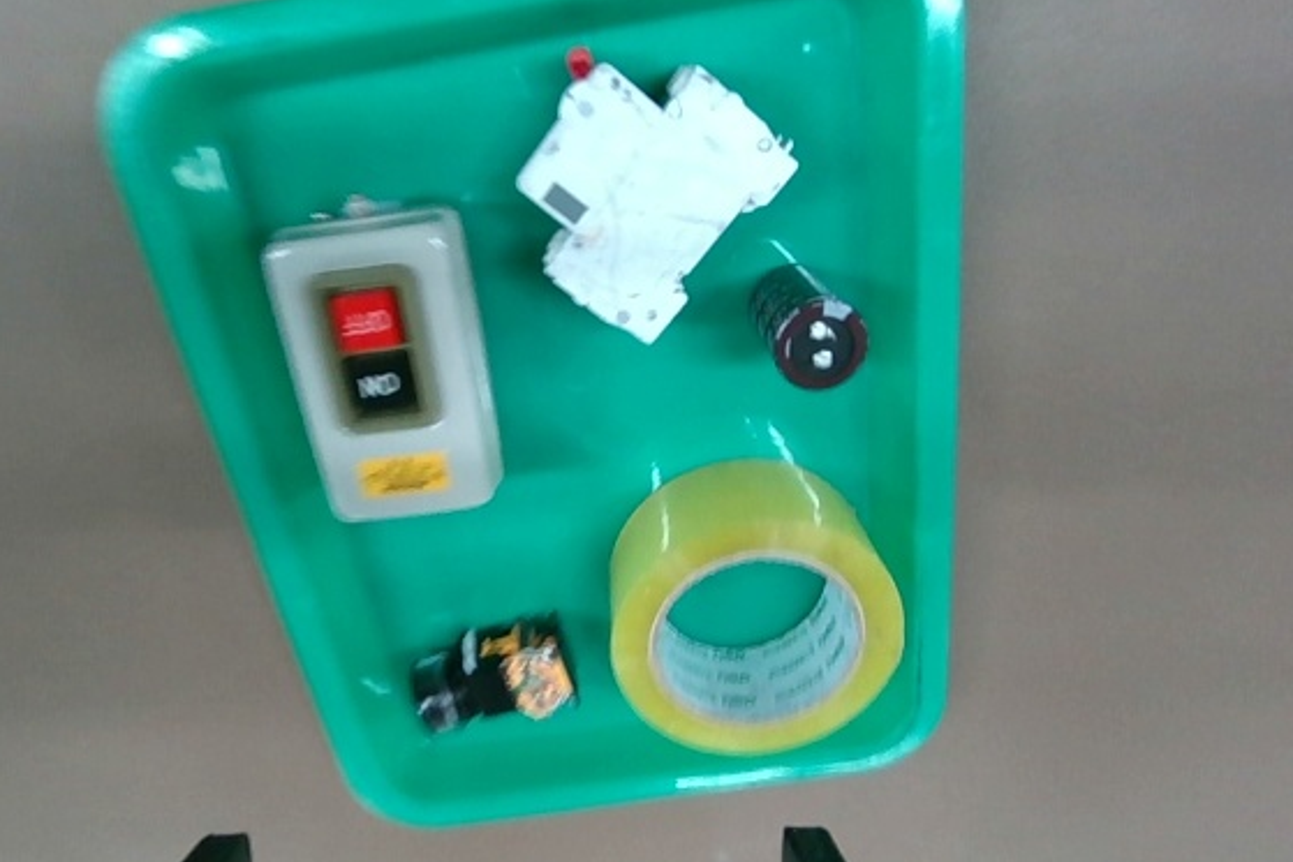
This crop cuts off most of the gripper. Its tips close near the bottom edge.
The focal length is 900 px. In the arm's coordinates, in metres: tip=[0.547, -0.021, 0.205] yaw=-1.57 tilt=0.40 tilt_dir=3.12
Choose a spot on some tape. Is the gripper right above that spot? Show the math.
Tape: at (780, 694)
Spot straight below the gripper: (553, 416)
Error right in the image: about 0.091 m
Error up in the image: about -0.110 m
Image right, in the arm's axes = (cos(yaw), sin(yaw)) = (cos(-1.57), sin(-1.57)) = (0.001, -1.000)
Image up, in the arm's axes = (-sin(yaw), cos(yaw)) = (1.000, 0.001)
Move = error right * image right + error up * image up = 0.091 * (0.001, -1.000) + (-0.110) * (1.000, 0.001) = (-0.110, -0.091) m
New position = tip + move = (0.547, -0.021) + (-0.110, -0.091) = (0.437, -0.112) m
Distance to move = sqrt((-0.110)^2 + (-0.091)^2) = 0.143 m
Lined up (within 0.02 m)? 0.143 >= 0.02, so no
